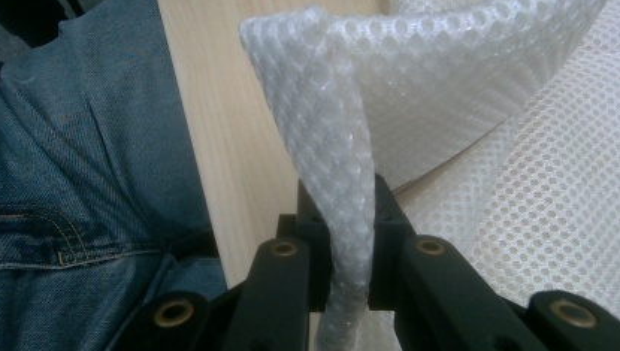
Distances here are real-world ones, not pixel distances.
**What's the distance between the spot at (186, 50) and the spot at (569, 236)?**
roughly 19.4 centimetres

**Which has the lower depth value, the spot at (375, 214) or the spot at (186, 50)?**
the spot at (375, 214)

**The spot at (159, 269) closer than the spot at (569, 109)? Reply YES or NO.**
NO

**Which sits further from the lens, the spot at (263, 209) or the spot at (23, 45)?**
the spot at (23, 45)

